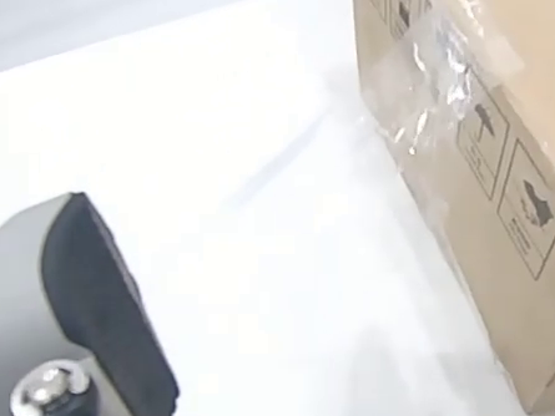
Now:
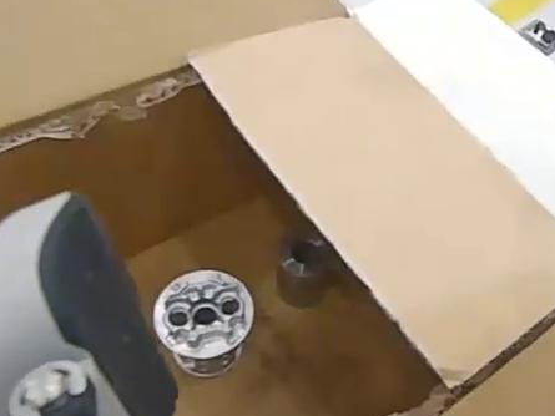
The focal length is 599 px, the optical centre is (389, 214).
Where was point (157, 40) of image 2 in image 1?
out of view
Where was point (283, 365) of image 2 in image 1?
out of view
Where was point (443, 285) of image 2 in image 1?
out of view
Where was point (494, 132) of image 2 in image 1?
out of view
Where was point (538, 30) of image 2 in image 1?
out of view
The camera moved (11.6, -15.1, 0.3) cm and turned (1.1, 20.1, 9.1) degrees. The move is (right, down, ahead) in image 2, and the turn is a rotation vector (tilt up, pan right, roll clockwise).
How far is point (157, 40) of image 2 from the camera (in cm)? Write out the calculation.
In image 1: out of view, so can't triangulate
Depth ≈ 34.0 cm
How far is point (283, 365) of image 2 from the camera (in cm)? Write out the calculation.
In image 1: out of view, so can't triangulate
Depth ≈ 41.2 cm
